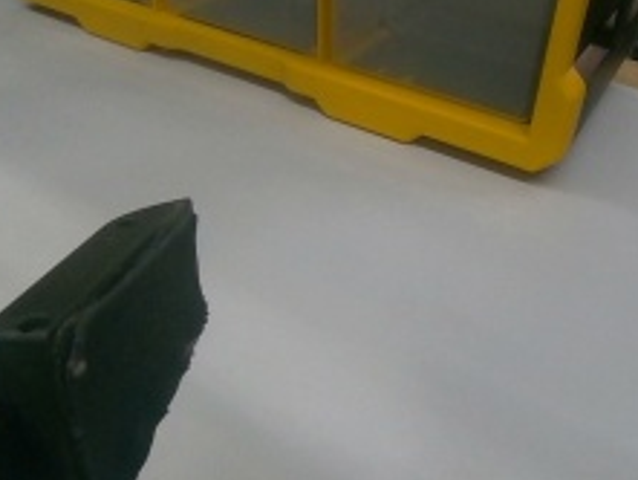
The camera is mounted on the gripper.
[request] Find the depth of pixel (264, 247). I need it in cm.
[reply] 25.8
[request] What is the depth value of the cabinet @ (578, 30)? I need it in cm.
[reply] 24.1
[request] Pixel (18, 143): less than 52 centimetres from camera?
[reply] yes
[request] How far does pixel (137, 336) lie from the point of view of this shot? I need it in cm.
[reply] 8.1
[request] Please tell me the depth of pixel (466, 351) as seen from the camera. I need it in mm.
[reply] 214
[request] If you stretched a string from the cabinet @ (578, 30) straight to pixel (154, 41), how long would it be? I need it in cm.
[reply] 25.5
